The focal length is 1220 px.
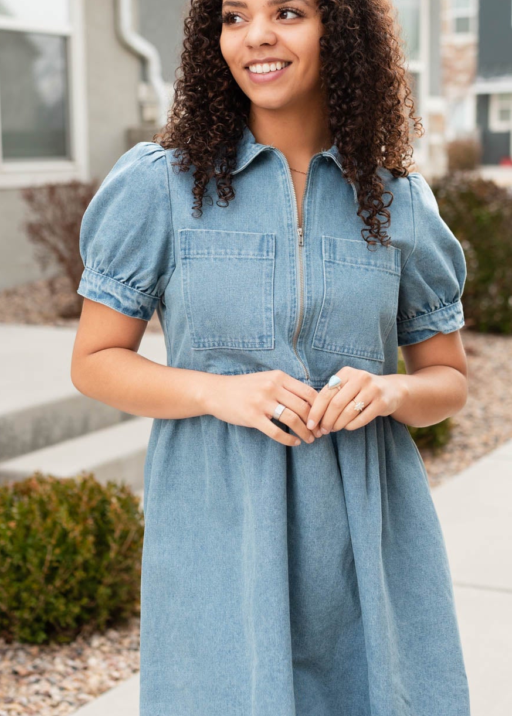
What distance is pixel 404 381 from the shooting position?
6.15 ft

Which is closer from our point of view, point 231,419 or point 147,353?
point 231,419

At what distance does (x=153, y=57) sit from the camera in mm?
11085

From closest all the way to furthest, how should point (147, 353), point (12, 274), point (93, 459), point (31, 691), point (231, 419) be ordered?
point (231, 419), point (31, 691), point (93, 459), point (147, 353), point (12, 274)

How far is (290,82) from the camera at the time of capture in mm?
1853

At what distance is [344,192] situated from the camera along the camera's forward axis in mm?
1919

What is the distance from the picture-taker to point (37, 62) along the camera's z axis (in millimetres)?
9986

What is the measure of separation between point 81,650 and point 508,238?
636 centimetres

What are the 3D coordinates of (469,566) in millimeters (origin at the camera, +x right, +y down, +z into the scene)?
(817, 798, 4644)

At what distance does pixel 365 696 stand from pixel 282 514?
35 cm

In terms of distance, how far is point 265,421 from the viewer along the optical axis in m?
1.73

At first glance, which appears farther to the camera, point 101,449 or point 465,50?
point 465,50

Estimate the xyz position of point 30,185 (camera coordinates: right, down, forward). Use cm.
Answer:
(-179, -137, 983)

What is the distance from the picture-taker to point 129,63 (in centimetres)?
1105

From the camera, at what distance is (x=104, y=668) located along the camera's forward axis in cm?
381

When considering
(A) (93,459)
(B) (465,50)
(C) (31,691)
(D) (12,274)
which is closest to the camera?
(C) (31,691)

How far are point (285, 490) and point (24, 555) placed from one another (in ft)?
7.45

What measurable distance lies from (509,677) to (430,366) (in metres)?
1.91

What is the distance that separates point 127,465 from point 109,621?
1.24 metres

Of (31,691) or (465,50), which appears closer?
(31,691)

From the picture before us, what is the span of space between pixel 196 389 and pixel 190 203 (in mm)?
286

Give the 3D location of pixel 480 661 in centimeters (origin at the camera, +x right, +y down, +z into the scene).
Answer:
(70, 95, 378)

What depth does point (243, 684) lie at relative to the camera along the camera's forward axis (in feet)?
6.05
